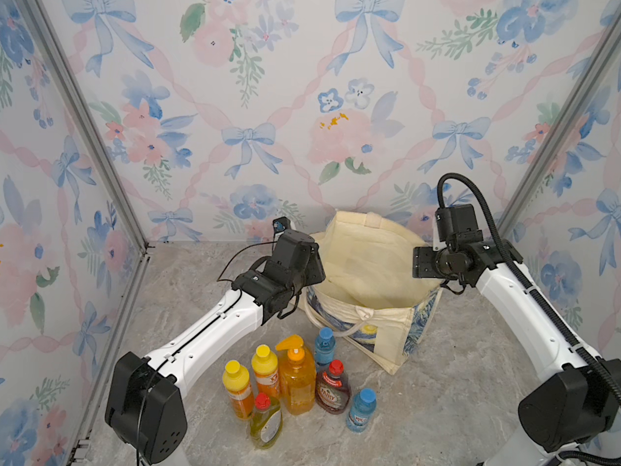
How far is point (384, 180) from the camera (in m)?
1.091
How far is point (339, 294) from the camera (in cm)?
110.0
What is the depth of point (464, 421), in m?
0.872
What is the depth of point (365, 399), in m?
0.738
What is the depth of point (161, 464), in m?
0.530
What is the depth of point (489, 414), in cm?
88.2
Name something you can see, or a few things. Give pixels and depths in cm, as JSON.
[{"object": "dark red Fairy bottle", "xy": [333, 392], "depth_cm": 80.3}, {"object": "blue bottle at back", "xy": [325, 346], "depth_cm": 85.9}, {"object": "orange pump soap bottle", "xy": [297, 371], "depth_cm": 79.1}, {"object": "yellow-green red cap bottle", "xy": [267, 423], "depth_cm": 75.0}]
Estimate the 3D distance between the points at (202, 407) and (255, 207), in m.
0.613
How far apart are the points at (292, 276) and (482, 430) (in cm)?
60.8
